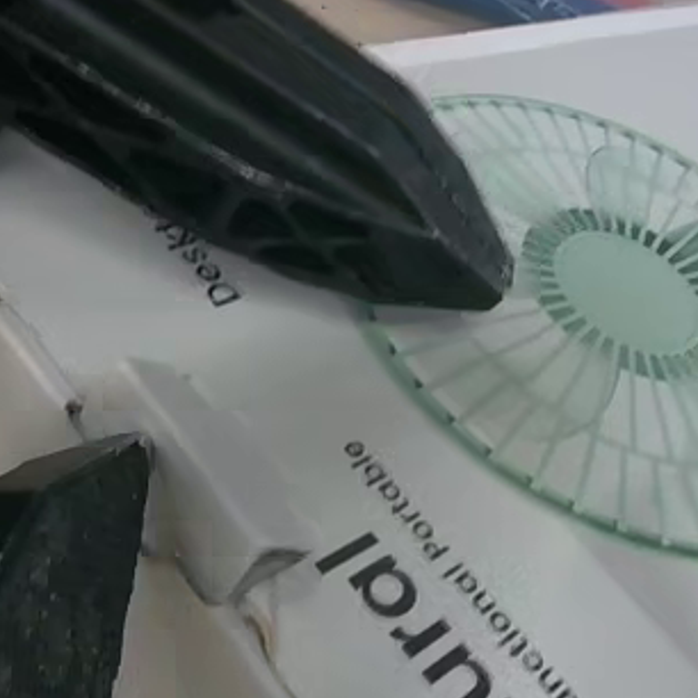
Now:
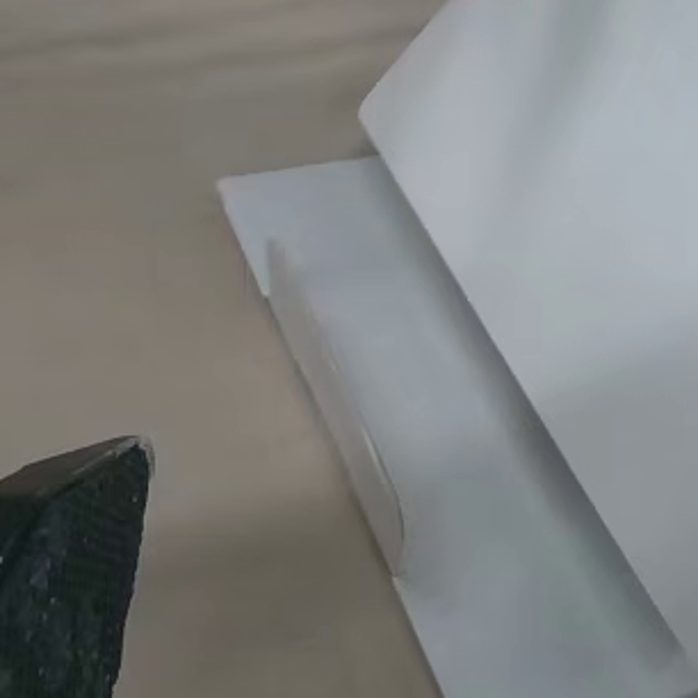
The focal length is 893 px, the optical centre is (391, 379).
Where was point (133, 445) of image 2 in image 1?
on the gripper
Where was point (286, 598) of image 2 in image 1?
out of view
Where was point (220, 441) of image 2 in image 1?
out of view
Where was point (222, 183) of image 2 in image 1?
out of view
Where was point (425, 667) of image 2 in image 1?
out of view
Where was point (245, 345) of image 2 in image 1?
out of view
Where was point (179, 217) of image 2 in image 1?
out of view
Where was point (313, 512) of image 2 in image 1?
out of view
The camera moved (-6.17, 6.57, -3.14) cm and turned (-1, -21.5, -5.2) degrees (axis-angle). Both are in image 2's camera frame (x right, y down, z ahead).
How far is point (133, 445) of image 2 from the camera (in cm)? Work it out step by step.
Match in image 1: it moves with the camera, so can't triangulate
Estimated depth: about 9.7 cm
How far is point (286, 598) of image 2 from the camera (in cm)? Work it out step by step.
Match in image 1: out of view, so can't triangulate
Estimated depth: about 15.9 cm
